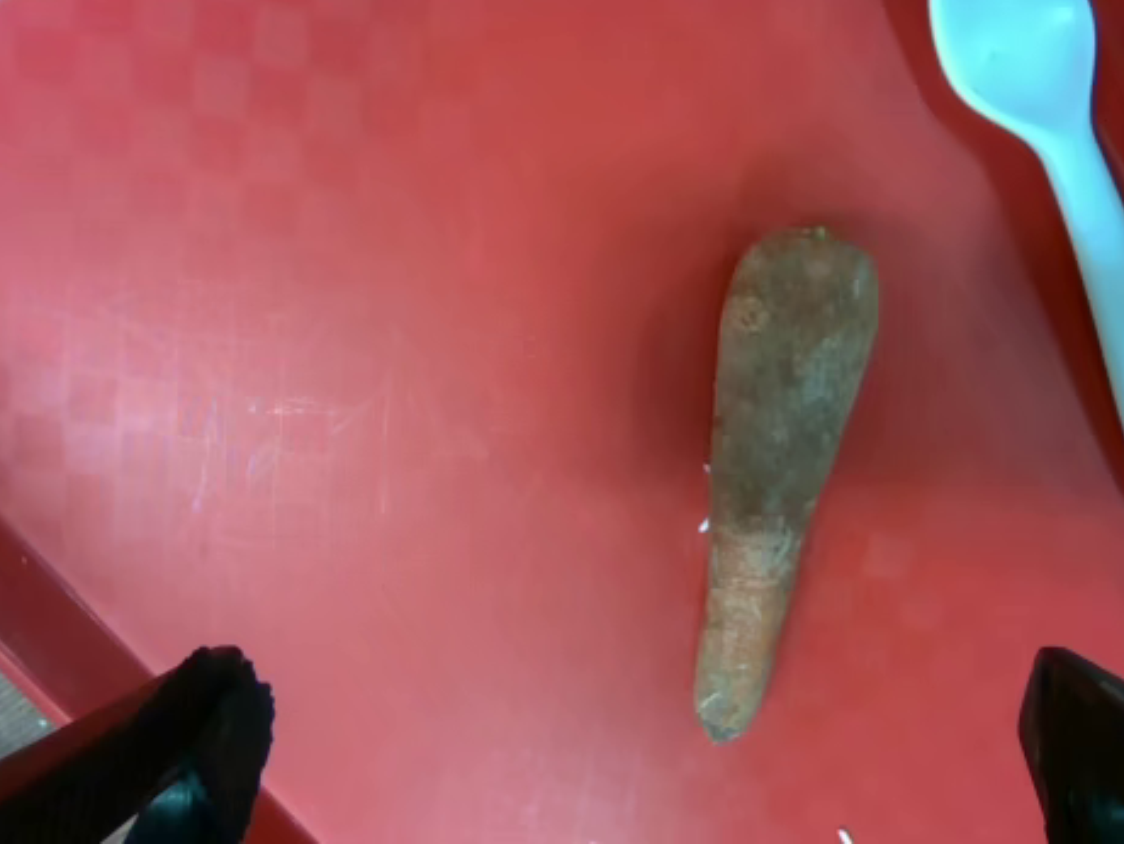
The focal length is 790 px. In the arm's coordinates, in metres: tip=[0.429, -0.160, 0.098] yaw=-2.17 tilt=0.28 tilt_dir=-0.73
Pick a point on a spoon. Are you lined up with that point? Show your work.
Spoon: at (1096, 212)
Spot straight below the gripper: (626, 470)
Gap right in the image ≈ 0.106 m
Gap up in the image ≈ 0.064 m
Image right, in the arm's axes = (cos(yaw), sin(yaw)) = (cos(-2.17), sin(-2.17)) = (-0.564, -0.826)
Image up, in the arm's axes = (-sin(yaw), cos(yaw)) = (0.826, -0.564)
Move = gap right * image right + gap up * image up = 0.106 * (-0.564, -0.826) + 0.064 * (0.826, -0.564) = (-0.007, -0.124) m
Target = tip + move = (0.429, -0.160) + (-0.007, -0.124) = (0.422, -0.284) m
Length of the move = sqrt((-0.007)^2 + (-0.124)^2) = 0.124 m
Lined up (within 0.02 m)? 0.124 >= 0.02, so no
